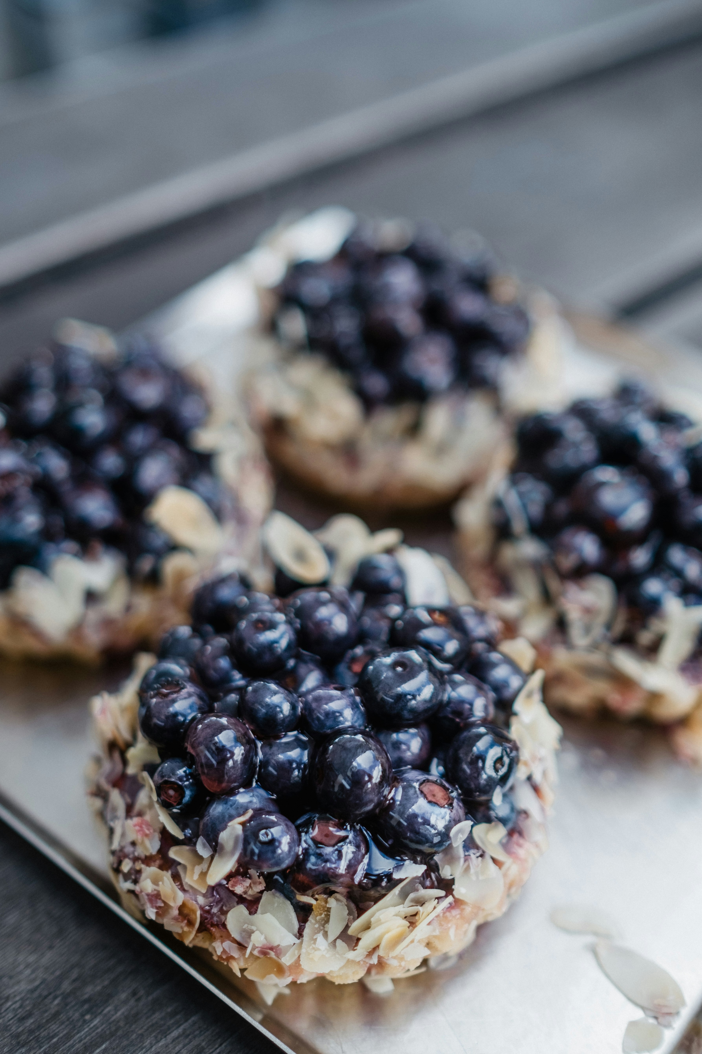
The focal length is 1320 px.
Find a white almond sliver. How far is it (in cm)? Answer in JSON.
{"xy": [640, 979], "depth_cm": 23.9}
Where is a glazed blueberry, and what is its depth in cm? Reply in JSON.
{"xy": [419, 813], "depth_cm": 21.6}
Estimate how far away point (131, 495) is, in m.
0.28
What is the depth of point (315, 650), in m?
0.24
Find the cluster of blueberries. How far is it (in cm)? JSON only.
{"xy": [332, 724], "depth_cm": 22.2}
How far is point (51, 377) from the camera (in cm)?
29.6
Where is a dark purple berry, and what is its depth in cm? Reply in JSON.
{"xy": [222, 753], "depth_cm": 21.3}
